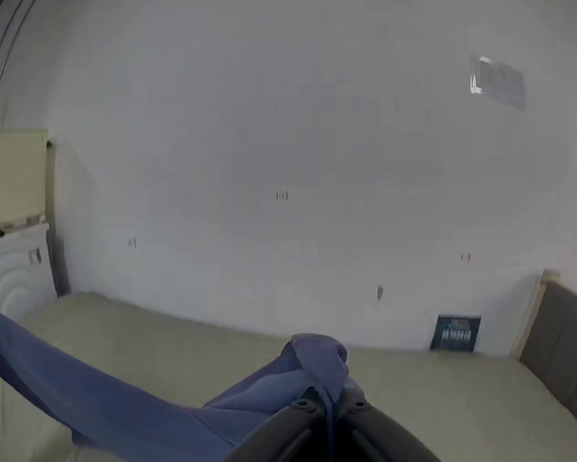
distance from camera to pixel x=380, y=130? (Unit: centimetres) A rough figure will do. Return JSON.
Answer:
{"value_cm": 72}
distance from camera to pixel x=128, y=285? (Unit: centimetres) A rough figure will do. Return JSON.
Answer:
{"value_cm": 102}
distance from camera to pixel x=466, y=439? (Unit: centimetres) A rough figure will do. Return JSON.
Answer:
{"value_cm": 33}
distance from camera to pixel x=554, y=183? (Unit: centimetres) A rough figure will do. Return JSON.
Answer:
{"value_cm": 58}
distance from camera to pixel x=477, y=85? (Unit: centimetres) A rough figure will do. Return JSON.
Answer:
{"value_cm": 62}
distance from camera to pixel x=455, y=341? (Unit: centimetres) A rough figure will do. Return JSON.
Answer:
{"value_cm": 72}
